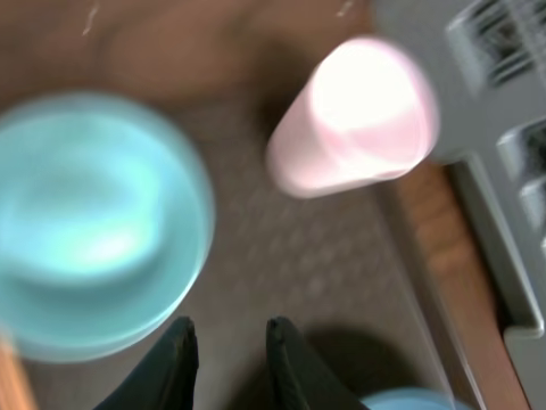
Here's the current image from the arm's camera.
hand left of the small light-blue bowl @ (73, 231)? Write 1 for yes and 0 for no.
0
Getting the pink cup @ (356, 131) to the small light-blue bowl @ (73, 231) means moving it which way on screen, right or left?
Left
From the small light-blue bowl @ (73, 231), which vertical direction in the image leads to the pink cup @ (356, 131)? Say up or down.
Up
